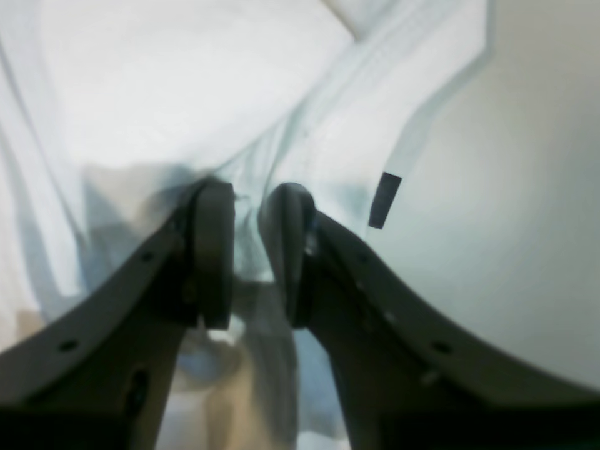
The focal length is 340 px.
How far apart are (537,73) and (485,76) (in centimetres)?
2.6

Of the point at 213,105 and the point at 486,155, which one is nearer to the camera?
the point at 213,105

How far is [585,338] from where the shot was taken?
193mm

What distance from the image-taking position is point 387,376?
6.3cm

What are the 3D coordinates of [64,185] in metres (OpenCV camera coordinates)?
(-0.078, -0.013, 0.107)

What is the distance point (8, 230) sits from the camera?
10.4cm

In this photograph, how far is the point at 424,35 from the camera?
125 millimetres

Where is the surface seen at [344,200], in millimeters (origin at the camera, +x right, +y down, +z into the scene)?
(16, -9, 128)

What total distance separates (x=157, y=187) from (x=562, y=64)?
0.580ft

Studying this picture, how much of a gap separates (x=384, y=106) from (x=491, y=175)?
67 mm

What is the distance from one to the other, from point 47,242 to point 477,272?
0.180 m

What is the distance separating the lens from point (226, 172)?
116 millimetres

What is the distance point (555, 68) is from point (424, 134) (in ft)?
0.219

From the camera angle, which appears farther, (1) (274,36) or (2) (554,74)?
(2) (554,74)

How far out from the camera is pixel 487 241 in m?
0.167

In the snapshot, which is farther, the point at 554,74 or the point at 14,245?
the point at 554,74

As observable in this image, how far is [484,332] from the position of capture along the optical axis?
0.583 feet

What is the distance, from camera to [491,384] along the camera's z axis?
0.163ft

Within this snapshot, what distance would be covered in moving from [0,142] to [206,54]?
0.071m

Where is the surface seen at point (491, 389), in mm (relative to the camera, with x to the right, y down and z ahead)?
(26, 22, 48)

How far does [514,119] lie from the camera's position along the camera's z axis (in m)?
0.156
